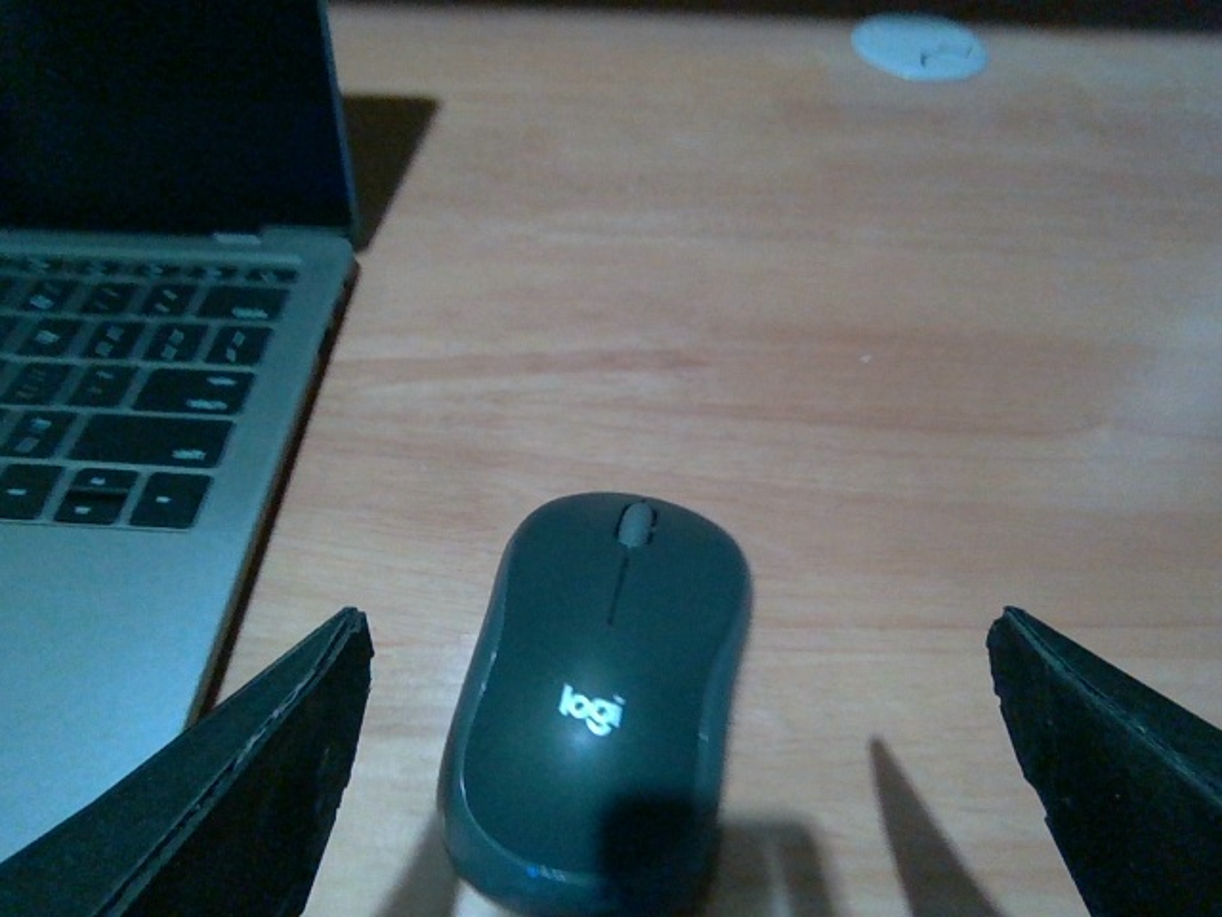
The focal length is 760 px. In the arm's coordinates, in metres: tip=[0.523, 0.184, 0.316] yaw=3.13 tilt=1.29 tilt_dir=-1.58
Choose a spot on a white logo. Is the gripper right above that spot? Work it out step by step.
White logo: at (590, 707)
Going straight down, the gripper lands at: (653, 785)
Offset right in the image ≈ -0.011 m
Offset up in the image ≈ 0.013 m
Image right, in the arm's axes = (cos(yaw), sin(yaw)) = (cos(3.13), sin(3.13)) = (-1.000, 0.012)
Image up, in the arm's axes = (-sin(yaw), cos(yaw)) = (-0.012, -1.000)
Move = offset right · image right + offset up · image up = -0.011 · (-1.000, 0.012) + 0.013 · (-0.012, -1.000) = (0.011, -0.013) m
Goal = tip + move = (0.523, 0.184) + (0.011, -0.013) = (0.534, 0.171) m
Distance to move = √(0.011² + (-0.013)²) = 0.017 m
Lined up (within 0.02 m)? 0.017 < 0.02, so yes
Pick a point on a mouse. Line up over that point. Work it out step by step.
Mouse: at (602, 660)
Going straight down, the gripper lands at: (653, 785)
Offset right in the image ≈ -0.009 m
Offset up in the image ≈ 0.022 m
Image right, in the arm's axes = (cos(yaw), sin(yaw)) = (cos(3.13), sin(3.13)) = (-1.000, 0.012)
Image up, in the arm's axes = (-sin(yaw), cos(yaw)) = (-0.012, -1.000)
Move = offset right · image right + offset up · image up = -0.009 · (-1.000, 0.012) + 0.022 · (-0.012, -1.000) = (0.009, -0.022) m
Goal = tip + move = (0.523, 0.184) + (0.009, -0.022) = (0.532, 0.162) m
Distance to move = √(0.009² + (-0.022)²) = 0.024 m
Already lined up (within 0.02 m)? 0.024 ≥ 0.02, so no
